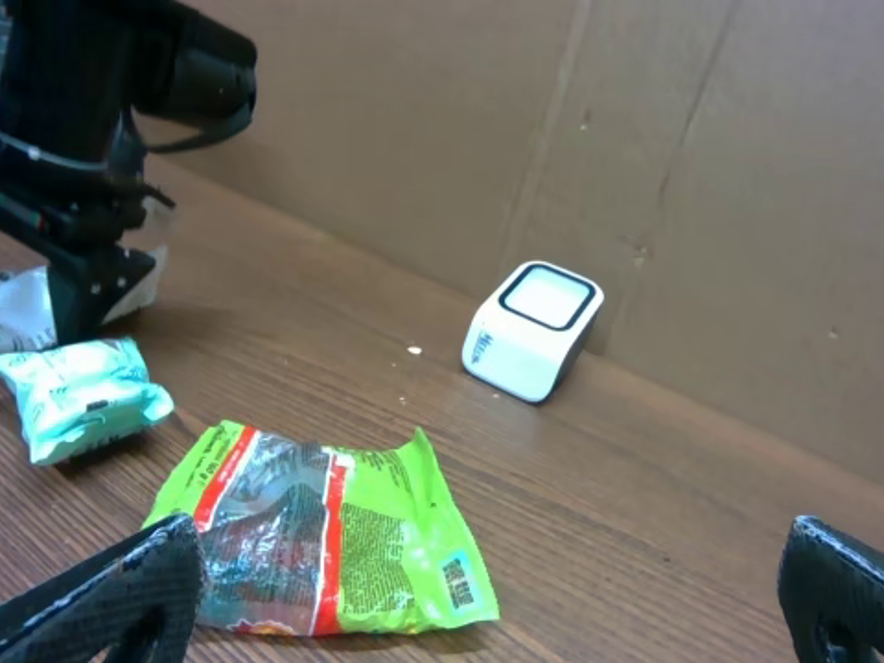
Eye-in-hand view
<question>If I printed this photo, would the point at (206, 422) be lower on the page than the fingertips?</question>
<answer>No.</answer>
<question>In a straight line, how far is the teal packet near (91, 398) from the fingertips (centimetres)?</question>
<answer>Looks like 30.0cm.</answer>
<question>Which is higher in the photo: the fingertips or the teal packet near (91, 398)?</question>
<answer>In the photo, the teal packet near (91, 398) appears higher than the fingertips.</answer>
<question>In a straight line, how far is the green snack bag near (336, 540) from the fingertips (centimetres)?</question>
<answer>Looks like 22.0cm.</answer>
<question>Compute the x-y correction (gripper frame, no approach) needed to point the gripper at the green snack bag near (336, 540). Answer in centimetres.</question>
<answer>Move the gripper 7.5cm left and 14.3cm down.</answer>
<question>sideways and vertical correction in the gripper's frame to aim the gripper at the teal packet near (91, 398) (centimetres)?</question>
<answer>You'd move 21.0cm left and 9.1cm down.</answer>
